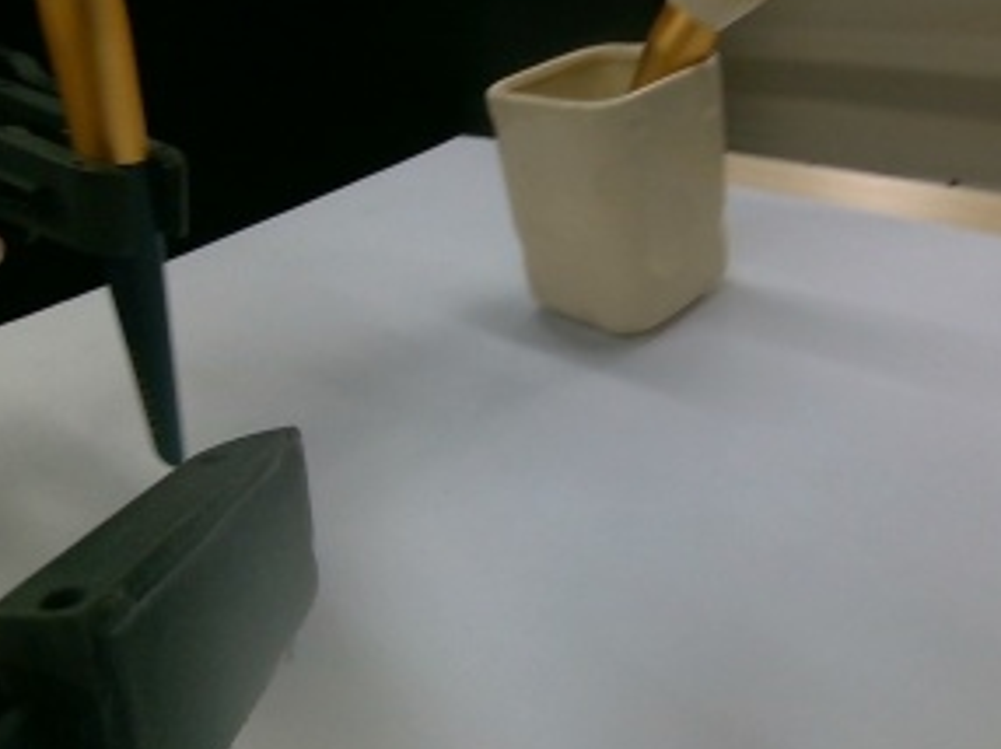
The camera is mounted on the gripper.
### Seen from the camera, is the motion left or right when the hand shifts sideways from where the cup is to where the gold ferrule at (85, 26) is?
Left

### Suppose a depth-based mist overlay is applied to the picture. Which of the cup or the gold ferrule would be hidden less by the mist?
The gold ferrule

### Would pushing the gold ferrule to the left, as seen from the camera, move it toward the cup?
No

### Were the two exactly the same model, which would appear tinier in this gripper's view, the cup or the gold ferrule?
The cup

